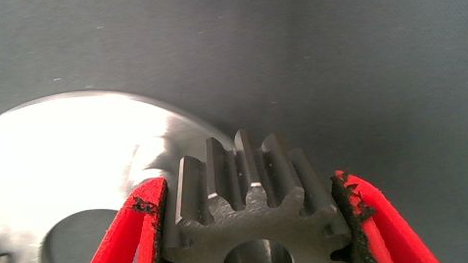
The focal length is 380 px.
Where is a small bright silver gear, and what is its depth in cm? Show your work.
Position in the image: (260, 224)
Edge pixels: (178, 229), (349, 229)
Span in the image = 349 - 178 = 171 px
Actual span ~ 3.5 cm
Distance from the camera = focal length * actual span / span in the image = 380 * 3.5 / 171 = 7.8 cm
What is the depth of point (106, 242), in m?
0.069
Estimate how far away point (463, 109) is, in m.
0.146
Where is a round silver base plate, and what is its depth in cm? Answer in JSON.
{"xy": [65, 155], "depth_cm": 13.4}
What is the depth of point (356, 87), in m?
0.140
